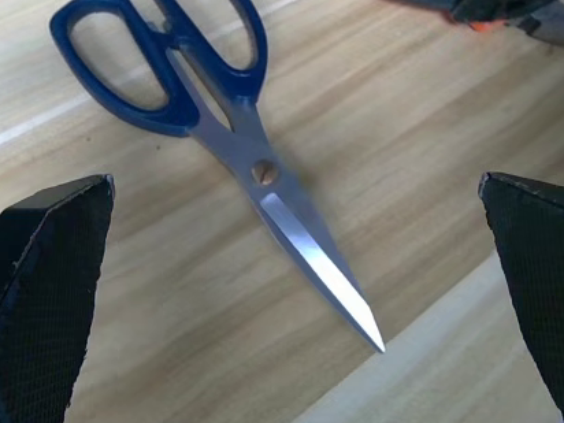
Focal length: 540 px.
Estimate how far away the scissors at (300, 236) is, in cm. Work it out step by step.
Physical span ≈ 14.9 cm
Edges: (158, 30), (380, 351)
Span in pixels = sqrt((380 - 158)^2 + (351 - 30)^2) = 390 px
Distance from the camera = focal length * physical span / span in pixels = 540 * 14.9 / 390 = 20.6 cm
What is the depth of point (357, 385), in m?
0.176
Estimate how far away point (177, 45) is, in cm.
22.5
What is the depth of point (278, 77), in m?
0.228
